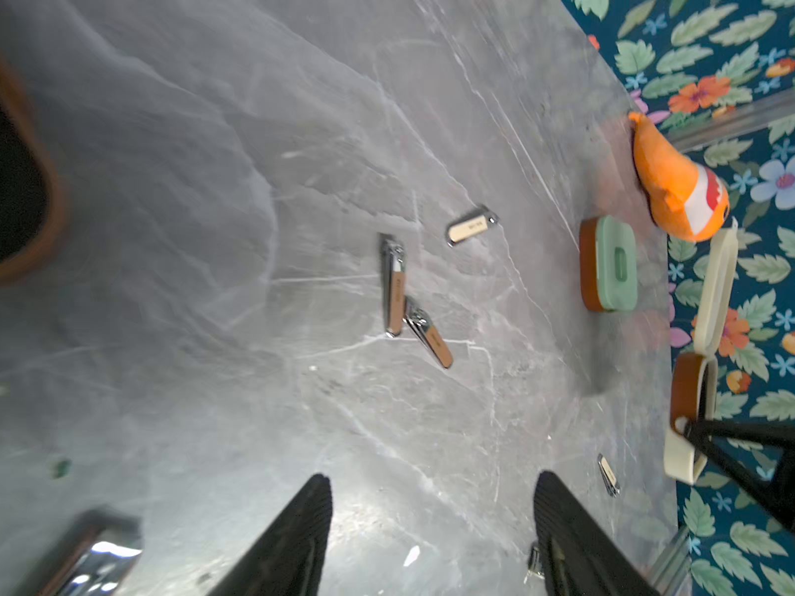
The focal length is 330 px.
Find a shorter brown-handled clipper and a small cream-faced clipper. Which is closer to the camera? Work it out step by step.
Shorter brown-handled clipper: at (421, 324), depth: about 22.6 cm
Small cream-faced clipper: at (480, 218), depth: about 27.3 cm
Depths: 22.6 < 27.3
Closer: shorter brown-handled clipper
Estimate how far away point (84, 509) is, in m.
0.12
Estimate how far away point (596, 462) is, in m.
0.40
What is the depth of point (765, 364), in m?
0.60
